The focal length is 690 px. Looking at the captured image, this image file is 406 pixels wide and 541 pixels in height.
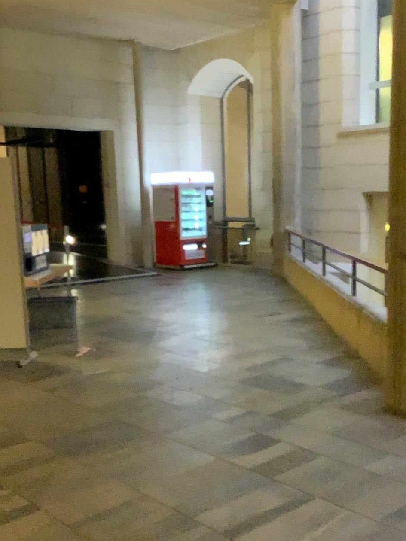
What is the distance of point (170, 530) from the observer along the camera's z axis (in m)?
3.15

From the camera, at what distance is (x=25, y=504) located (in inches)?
138

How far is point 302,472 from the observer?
3.75 meters

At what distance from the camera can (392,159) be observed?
4.49 meters

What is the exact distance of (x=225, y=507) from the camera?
11.0 ft

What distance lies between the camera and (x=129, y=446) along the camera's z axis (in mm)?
4239

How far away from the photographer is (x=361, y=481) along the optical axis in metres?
3.59

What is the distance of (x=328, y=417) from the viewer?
4.62 metres
